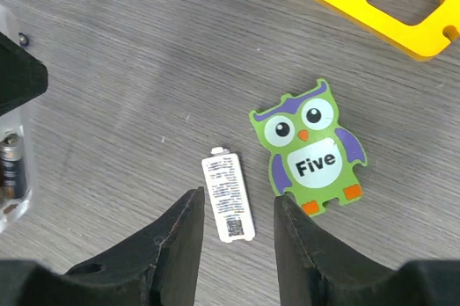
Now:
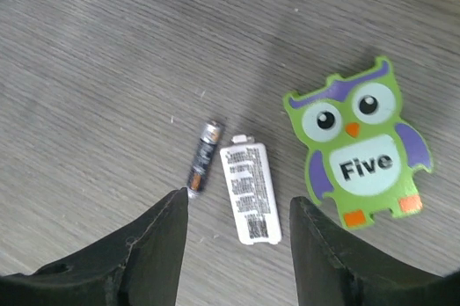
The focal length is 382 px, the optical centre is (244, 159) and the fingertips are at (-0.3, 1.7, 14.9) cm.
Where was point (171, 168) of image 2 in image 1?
[162, 180]
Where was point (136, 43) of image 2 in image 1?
[135, 80]
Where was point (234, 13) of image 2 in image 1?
[211, 54]
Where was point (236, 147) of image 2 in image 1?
[214, 157]
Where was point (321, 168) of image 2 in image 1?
[281, 168]
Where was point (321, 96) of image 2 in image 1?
[278, 110]
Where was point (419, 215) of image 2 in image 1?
[364, 206]
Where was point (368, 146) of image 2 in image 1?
[316, 147]
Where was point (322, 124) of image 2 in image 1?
[279, 132]
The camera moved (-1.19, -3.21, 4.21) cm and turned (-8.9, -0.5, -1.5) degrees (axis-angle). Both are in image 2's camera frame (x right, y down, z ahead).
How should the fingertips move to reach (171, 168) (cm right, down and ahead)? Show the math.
Match in image 1: (162, 180)
Lens distortion: small
With the camera's turn undone = (162, 180) rotated by (8.9, 0.5, 1.5) degrees = (165, 118)
Shift in y = 118 − 168 = -50 px
Pixels from centre = 118 − 159 = -41 px
Depth = (focal length × move down − pixels from centre × move ahead) / shift = (382 × (-3.21) − (-41) × 4.21) / (-50) = (-1226.22 − (-172.61)) / (-50) = -1053.61 / (-50) = 21.1 cm
Right of the camera = (x − centre x) × depth / focal length = (171 − 244) × 21.1 / 382 = -4.0 cm
Down from the camera = (y − centre y) × depth / focal length = (168 − 159) × 21.1 / 382 = 0.5 cm
Offset = (right, down, depth) − fingertips = (-4.0, 0.5, 21.1) − (-0.3, 1.7, 14.9) = (-3.7, -1.2, 6.2) cm
Between the fingers? no
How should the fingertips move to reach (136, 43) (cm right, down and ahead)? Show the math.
Match in image 1: (135, 80)
Lens distortion: small
With the camera's turn undone = (135, 80) rotated by (8.9, 0.5, 1.5) degrees = (137, 13)
Shift in y = 13 − 43 = -30 px
Pixels from centre = 13 − 159 = -146 px
Depth = (focal length × move down − pixels from centre × move ahead) / shift = (382 × (-3.21) − (-146) × 4.21) / (-30) = (-1226.22 − (-614.66)) / (-30) = -611.56 / (-30) = 20.4 cm
Right of the camera = (x − centre x) × depth / focal length = (136 − 244) × 20.4 / 382 = -5.8 cm
Down from the camera = (y − centre y) × depth / focal length = (43 − 159) × 20.4 / 382 = -6.2 cm
Offset = (right, down, depth) − fingertips = (-5.8, -6.2, 20.4) − (-0.3, 1.7, 14.9) = (-5.5, -7.9, 5.5) cm
Between the fingers? no
